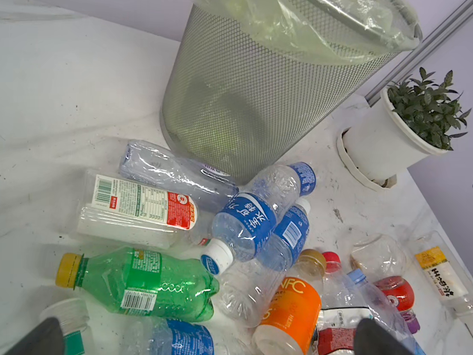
Suppose I rotate this shot 90° clockwise to make it portrait. Will the green bottle at (140, 282) sit higher or lower in the frame than the Pocari Sweat bottle at (245, 222)?
higher
From the camera's view, does putting your hand on the left side of the green bottle at (140, 282) and pushing move the green bottle at (140, 282) toward the Pocari Sweat bottle at (245, 222)?
yes
